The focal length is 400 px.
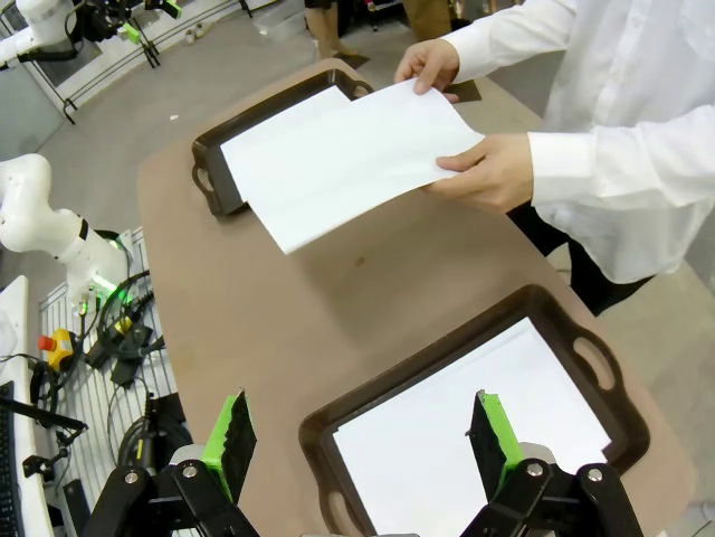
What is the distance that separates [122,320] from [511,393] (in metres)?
0.826

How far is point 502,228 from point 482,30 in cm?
31.1

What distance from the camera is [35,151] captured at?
332.7cm

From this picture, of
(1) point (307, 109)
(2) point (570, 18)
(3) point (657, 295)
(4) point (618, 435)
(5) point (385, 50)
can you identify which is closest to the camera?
(4) point (618, 435)

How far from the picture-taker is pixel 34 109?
301.6cm

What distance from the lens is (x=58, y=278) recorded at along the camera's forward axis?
7.038ft

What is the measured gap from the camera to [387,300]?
0.587m

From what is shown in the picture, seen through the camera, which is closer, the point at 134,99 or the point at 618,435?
the point at 618,435

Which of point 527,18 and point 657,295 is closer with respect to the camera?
point 527,18

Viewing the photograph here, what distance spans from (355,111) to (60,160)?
3850mm

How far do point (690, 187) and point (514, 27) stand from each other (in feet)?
1.126

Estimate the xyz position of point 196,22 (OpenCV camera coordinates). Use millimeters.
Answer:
(-1731, -2723, 3384)

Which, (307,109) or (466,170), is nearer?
(466,170)

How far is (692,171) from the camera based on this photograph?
315 millimetres

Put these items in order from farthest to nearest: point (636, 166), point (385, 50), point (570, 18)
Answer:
point (385, 50) → point (570, 18) → point (636, 166)

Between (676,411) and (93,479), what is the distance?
1817mm

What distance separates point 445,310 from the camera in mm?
560

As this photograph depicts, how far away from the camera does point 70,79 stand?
3.144 m

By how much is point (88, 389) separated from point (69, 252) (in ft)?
1.081

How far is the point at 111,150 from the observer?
8.834 ft

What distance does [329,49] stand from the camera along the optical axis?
7.158 ft

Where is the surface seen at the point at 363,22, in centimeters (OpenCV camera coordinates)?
(2.7, -202.7, 271.6)

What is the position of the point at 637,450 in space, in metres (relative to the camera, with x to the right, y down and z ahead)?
(0.346, 0.211, 0.387)
